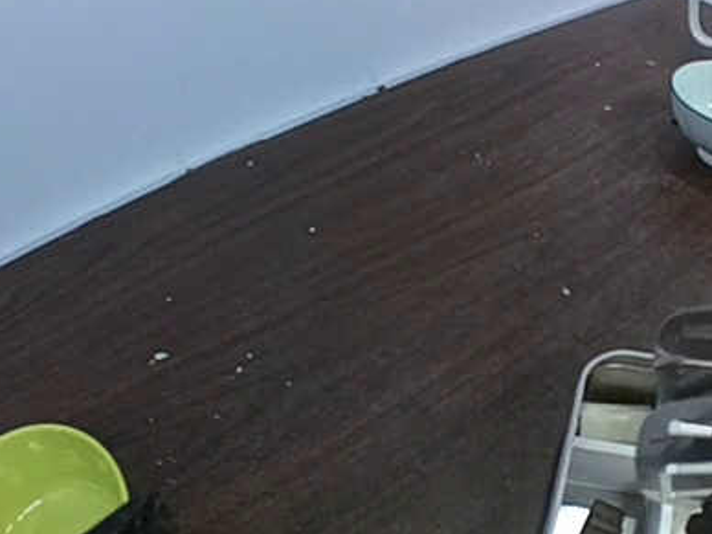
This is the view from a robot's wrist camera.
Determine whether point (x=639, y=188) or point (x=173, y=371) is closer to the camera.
Point (x=173, y=371)

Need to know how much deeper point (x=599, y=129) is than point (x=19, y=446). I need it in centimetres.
20.2 cm

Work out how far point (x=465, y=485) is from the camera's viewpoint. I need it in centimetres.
28.4 cm

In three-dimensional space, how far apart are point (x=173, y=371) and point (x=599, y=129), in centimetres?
37.9 cm

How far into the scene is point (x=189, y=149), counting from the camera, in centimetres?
53.0 cm

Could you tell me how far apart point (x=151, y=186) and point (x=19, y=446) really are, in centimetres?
28.7 cm

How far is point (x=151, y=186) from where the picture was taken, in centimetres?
51.4 cm

